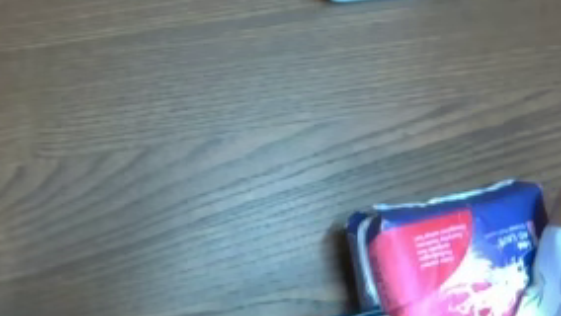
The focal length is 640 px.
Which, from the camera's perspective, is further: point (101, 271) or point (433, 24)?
point (433, 24)

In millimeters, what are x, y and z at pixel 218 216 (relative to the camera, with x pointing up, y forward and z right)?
(-43, 469, -47)

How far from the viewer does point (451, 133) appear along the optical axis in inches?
20.25

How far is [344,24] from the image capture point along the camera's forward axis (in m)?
0.521

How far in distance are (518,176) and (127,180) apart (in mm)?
296

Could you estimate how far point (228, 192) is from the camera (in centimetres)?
47.5

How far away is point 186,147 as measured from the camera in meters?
0.477

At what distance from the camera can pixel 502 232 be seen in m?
0.431

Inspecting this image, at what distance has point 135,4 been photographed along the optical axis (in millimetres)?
496

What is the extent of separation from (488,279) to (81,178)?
284mm

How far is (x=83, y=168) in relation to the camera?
18.13 inches

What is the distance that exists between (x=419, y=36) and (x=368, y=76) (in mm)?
54

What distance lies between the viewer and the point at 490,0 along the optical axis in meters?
0.547

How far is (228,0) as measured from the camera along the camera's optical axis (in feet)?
1.671

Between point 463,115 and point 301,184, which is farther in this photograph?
point 463,115

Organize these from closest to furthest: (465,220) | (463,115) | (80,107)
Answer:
(465,220) → (80,107) → (463,115)

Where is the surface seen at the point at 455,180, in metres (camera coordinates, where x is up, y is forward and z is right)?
(-0.018, 0.506, 0.129)

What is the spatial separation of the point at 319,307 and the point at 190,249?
0.332 ft

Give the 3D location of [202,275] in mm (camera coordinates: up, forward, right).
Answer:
(-85, 458, -57)

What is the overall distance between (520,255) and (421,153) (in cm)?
11.0

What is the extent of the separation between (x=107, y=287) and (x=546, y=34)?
0.397 metres

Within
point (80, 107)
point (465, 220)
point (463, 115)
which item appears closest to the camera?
point (465, 220)
